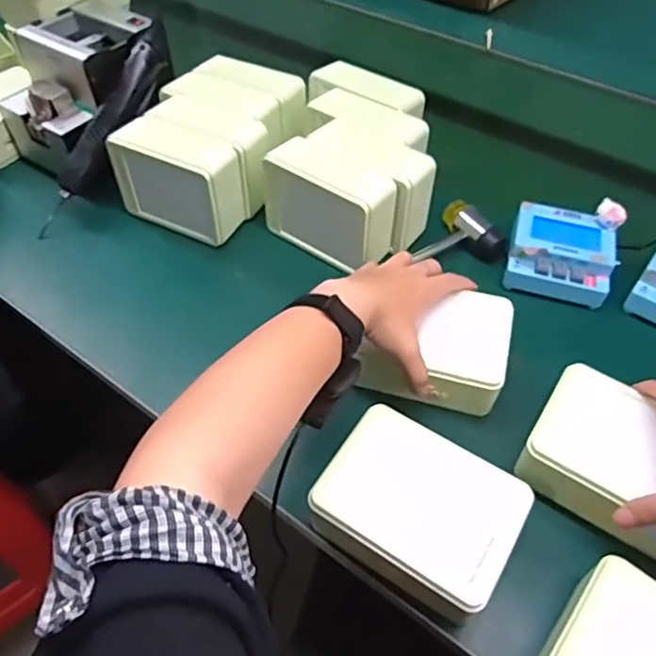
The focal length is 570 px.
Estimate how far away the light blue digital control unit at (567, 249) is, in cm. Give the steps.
Endpoints: (510, 238), (618, 263)
Physical size: about 11.8 cm
Size in the image = sqrt((618 - 510)^2 + (263 - 238)^2) = 111 px
Distance = focal length * physical size / size in the image = 570 * 11.8 / 111 = 60.6 cm
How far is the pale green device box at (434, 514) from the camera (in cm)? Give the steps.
Endpoints: (331, 459), (507, 563)
Physical size: about 15.5 cm
Size in the image = sqrt((507 - 331)^2 + (563 - 459)^2) = 204 px
Distance = focal length * physical size / size in the image = 570 * 15.5 / 204 = 43.3 cm
